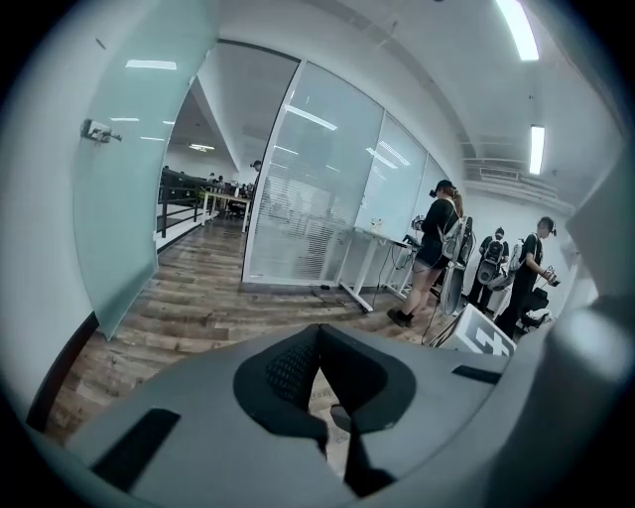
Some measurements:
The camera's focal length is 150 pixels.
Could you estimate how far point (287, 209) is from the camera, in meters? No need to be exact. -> 1.55 meters.
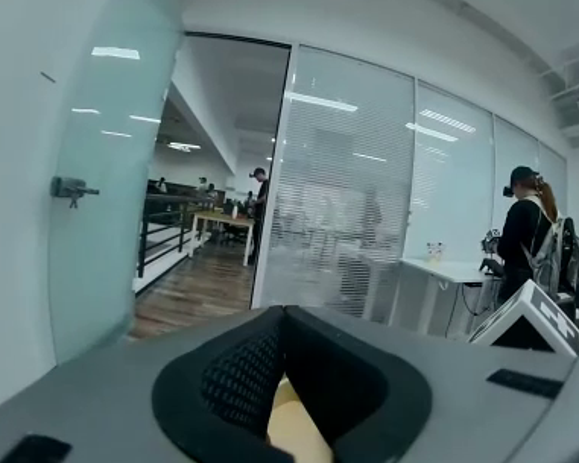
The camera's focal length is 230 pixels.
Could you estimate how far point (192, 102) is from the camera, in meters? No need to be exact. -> 2.85 meters.
